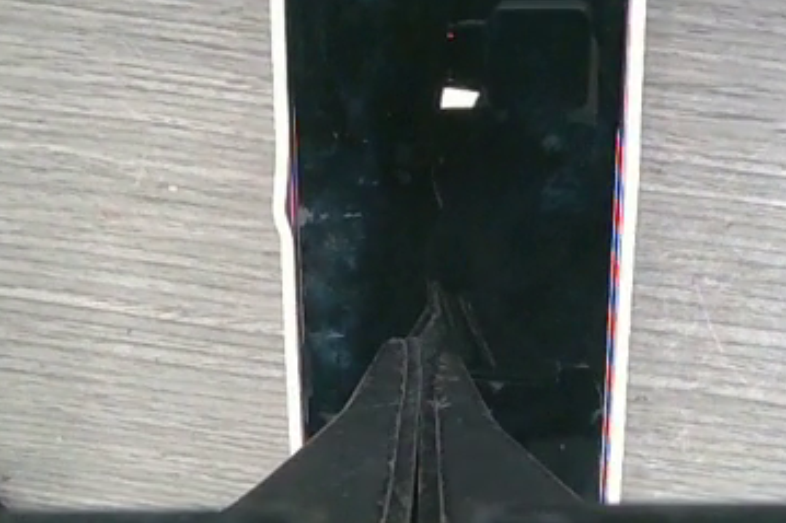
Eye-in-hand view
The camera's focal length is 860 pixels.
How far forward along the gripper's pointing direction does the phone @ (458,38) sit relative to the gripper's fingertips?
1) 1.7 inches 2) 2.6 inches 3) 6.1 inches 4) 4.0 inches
2)
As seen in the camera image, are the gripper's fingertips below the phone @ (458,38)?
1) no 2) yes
2)
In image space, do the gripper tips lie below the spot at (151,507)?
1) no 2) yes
1)
